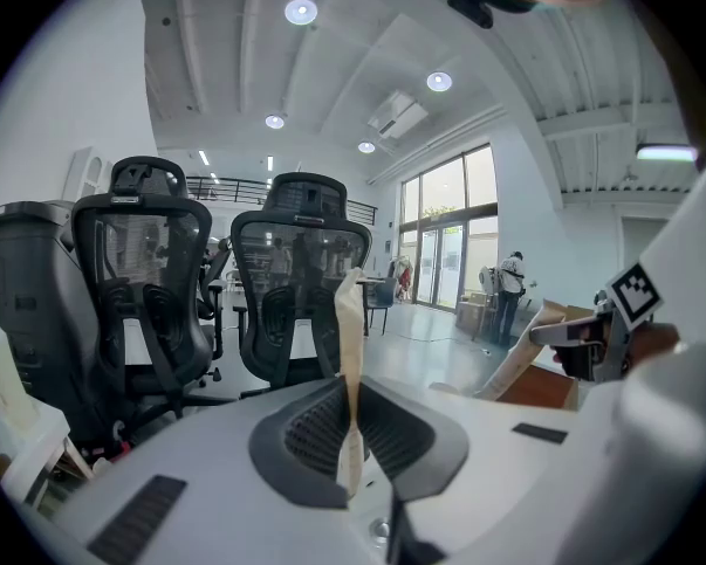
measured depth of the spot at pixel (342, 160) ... 5.57m
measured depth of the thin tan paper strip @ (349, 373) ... 0.09m
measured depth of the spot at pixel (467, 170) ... 3.65m
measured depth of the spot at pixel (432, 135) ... 3.72m
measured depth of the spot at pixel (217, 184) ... 4.21m
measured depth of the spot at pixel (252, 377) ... 1.14m
